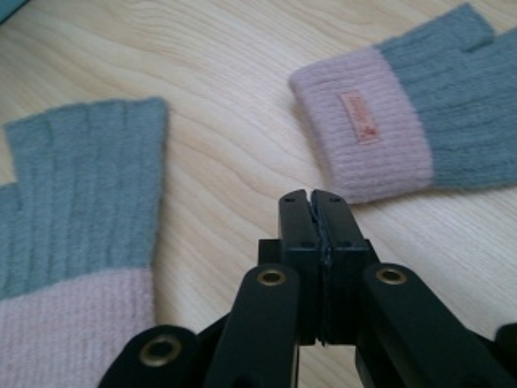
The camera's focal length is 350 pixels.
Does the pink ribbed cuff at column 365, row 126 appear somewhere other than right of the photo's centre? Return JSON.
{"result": "no"}

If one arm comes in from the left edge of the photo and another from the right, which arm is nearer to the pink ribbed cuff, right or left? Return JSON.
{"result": "right"}

